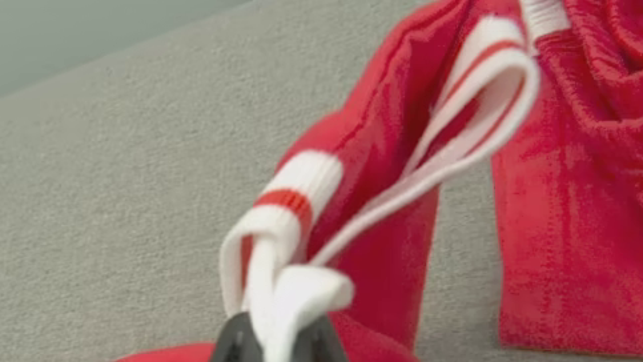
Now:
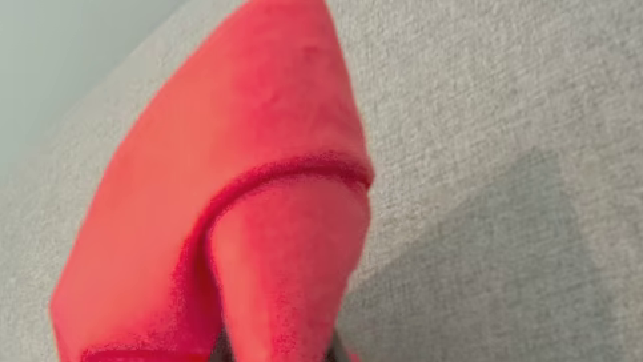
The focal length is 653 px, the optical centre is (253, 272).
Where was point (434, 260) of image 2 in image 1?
[142, 319]
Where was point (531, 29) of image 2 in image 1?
[232, 191]
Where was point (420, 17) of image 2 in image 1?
[179, 161]
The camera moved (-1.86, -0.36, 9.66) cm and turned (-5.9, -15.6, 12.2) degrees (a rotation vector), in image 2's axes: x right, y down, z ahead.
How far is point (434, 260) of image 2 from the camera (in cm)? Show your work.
Same point in image 1: (142, 319)
Lens distortion: small
Corrected for the turn = (142, 319) rotated by (5.9, 15.6, -12.2) degrees = (325, 255)
Disparity in x = 325 - 434 = -109 px
Pixels from centre = 325 - 253 = 72 px
Depth = (focal length * move right - pixels from centre * move ahead) / disparity = (653 * (-1.86) - 72 * 9.66) / (-109) = (-1214.58 - 695.52) / (-109) = -1910.1 / (-109) = 17.5 cm
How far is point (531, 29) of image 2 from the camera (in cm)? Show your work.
Same point in image 1: (232, 191)
Lens distortion: small
Corrected for the turn = (232, 191) rotated by (5.9, 15.6, -12.2) degrees = (388, 106)
Disparity in x = 388 - 531 = -143 px
Pixels from centre = 388 - 253 = 135 px
Depth = (focal length * move right - pixels from centre * move ahead) / disparity = (653 * (-1.86) - 135 * 9.66) / (-143) = (-1214.58 - 1304.1) / (-143) = -2518.68 / (-143) = 17.6 cm
